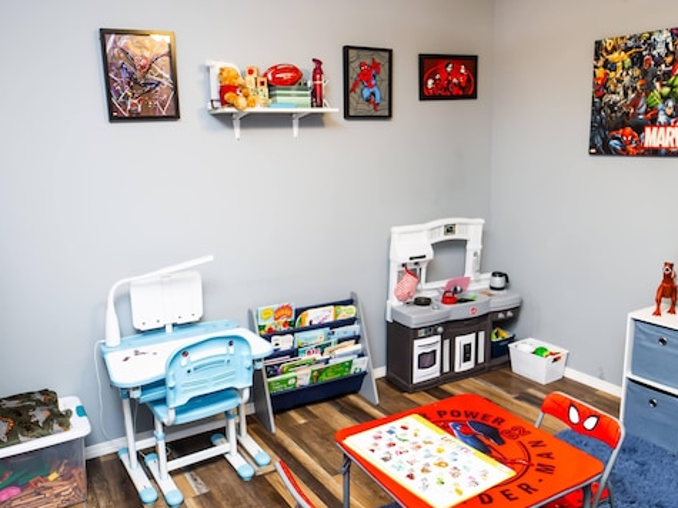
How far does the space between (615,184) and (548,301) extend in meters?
0.89

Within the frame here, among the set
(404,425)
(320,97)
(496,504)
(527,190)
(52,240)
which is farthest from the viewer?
(527,190)

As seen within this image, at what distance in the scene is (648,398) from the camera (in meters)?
2.88

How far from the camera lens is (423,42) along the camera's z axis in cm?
362

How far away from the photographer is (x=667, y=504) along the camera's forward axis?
2487 millimetres

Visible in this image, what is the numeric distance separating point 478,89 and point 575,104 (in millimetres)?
682

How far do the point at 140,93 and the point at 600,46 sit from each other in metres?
2.49

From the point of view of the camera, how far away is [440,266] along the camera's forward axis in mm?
3982

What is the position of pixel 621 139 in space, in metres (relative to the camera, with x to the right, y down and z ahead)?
(1.57, -0.64, 3.27)

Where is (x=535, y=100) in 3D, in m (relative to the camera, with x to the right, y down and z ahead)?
(1.24, -0.97, 3.72)

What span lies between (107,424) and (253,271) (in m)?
1.05

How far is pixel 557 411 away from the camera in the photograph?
2.14 meters

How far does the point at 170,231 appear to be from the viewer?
2.93 meters

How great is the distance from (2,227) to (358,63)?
6.63 feet

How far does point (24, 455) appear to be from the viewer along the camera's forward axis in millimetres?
2422

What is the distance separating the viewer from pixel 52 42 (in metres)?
2.54

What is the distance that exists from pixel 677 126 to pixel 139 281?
2804 mm

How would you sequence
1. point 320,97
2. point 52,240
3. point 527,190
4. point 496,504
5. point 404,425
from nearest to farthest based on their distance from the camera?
point 496,504 → point 404,425 → point 52,240 → point 320,97 → point 527,190

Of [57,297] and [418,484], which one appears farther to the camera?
[57,297]

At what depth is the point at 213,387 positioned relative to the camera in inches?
99.6

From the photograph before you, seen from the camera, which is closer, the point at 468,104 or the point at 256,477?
the point at 256,477

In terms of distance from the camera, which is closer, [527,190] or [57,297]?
[57,297]

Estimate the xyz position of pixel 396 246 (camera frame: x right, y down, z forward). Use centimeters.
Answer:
(35, -5, 360)
